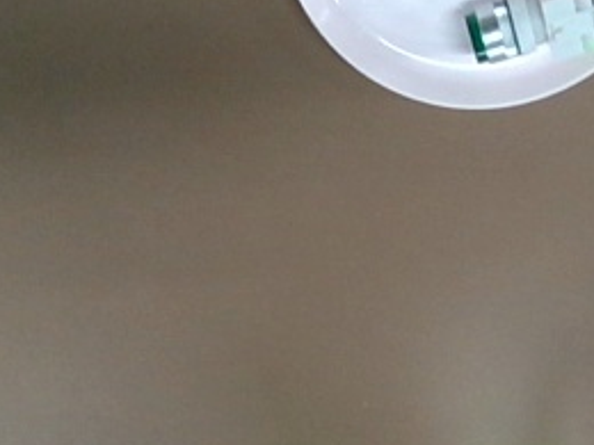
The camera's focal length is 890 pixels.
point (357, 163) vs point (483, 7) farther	point (357, 163)
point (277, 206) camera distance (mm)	502
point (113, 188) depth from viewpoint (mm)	501
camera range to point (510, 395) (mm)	575
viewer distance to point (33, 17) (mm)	453
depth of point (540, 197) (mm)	489
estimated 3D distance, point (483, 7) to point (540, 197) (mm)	121
